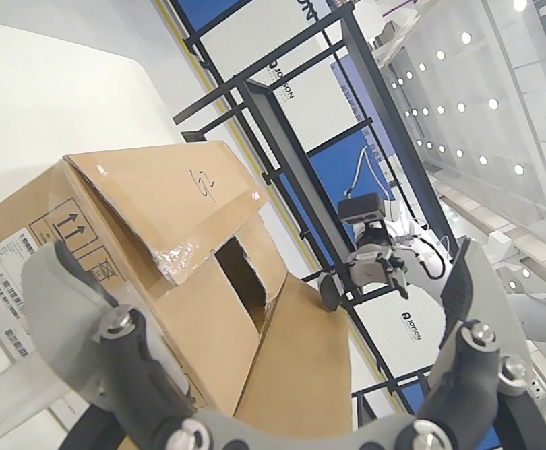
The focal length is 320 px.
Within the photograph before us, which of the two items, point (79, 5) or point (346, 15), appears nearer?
point (346, 15)

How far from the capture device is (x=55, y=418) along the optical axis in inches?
11.49

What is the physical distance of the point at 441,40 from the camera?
18.450 ft

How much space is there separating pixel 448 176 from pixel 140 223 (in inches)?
294.85

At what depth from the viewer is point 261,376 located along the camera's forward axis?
318mm

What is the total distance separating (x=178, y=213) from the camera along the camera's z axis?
293 millimetres

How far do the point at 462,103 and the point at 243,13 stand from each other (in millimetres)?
5023

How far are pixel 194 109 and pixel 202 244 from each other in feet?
2.57

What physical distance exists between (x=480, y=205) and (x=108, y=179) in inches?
290.44

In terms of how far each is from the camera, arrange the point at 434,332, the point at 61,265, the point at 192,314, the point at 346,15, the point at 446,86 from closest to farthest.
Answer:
the point at 61,265, the point at 192,314, the point at 346,15, the point at 434,332, the point at 446,86

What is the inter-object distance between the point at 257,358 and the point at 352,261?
9.28 inches

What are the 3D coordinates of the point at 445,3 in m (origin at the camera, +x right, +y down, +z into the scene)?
(2.931, -3.806, 5.145)

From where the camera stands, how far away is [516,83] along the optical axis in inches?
185.64

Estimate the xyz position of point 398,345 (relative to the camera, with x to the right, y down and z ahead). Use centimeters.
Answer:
(133.4, 129.7, 330.7)

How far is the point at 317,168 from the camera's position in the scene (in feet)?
10.19

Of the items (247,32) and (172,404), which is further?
(247,32)

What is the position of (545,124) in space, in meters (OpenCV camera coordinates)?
(4.288, -1.592, 4.568)

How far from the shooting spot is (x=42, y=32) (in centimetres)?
144.1

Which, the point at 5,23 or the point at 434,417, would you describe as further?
the point at 5,23

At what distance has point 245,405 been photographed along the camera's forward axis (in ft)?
0.92

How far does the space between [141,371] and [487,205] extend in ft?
24.43

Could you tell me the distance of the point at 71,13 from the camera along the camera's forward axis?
1.69 meters

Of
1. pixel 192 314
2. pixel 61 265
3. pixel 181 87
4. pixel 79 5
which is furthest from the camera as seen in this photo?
pixel 181 87
